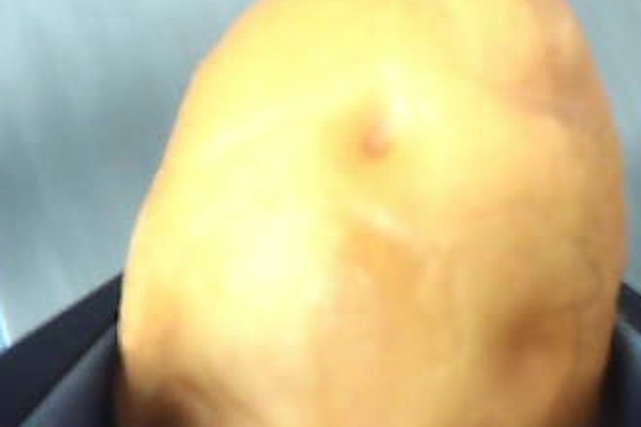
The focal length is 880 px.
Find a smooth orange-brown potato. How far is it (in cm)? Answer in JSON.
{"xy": [378, 248], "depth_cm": 8.1}
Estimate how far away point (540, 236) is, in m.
0.09
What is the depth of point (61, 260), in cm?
30.6
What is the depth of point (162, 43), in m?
0.32
